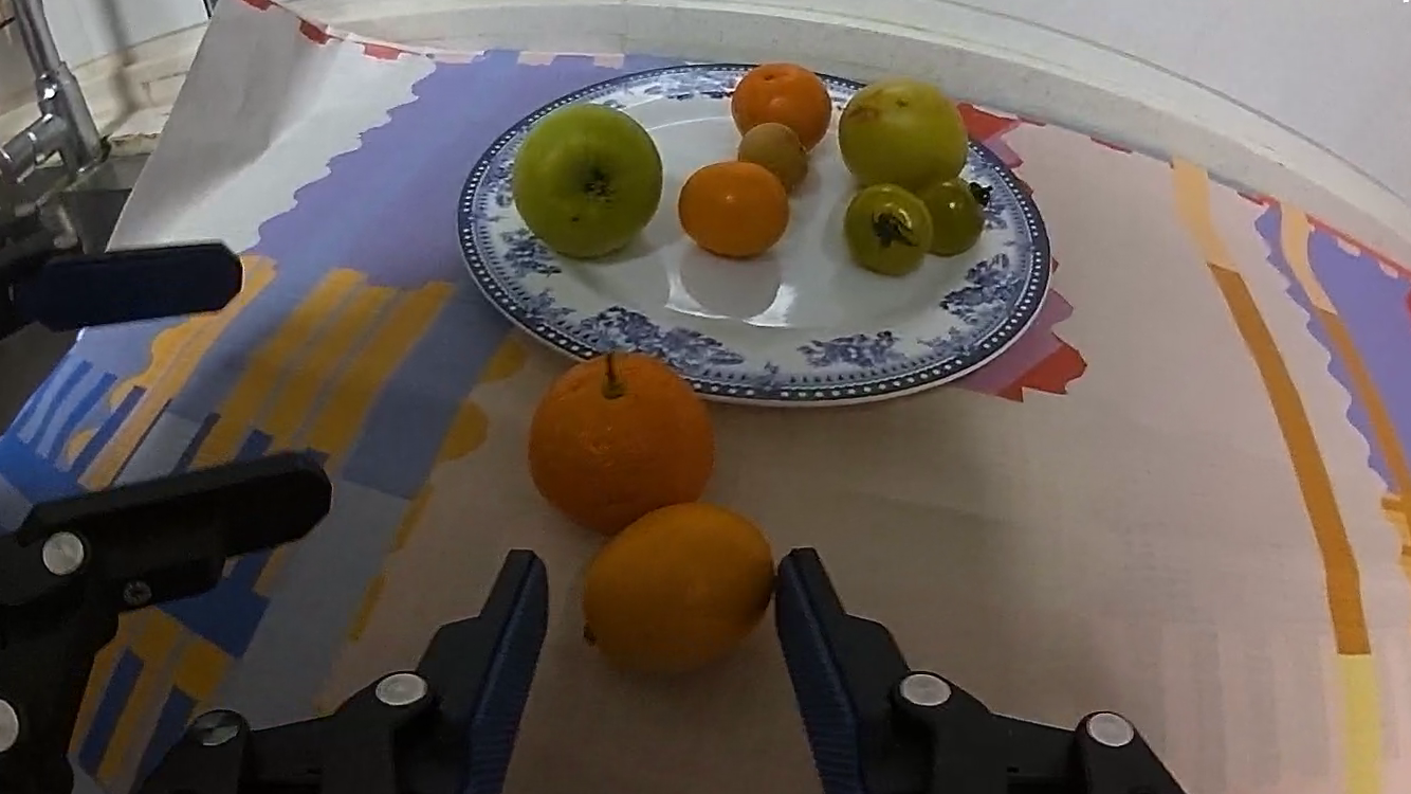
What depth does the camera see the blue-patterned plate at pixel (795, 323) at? It's about 19.0 centimetres away.
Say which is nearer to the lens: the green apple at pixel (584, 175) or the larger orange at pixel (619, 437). Pretty sure it's the larger orange.
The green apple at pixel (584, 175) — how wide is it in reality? The green apple at pixel (584, 175): about 4.7 centimetres.
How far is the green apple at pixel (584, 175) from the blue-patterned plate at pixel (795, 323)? My estimate is 7.7 centimetres.
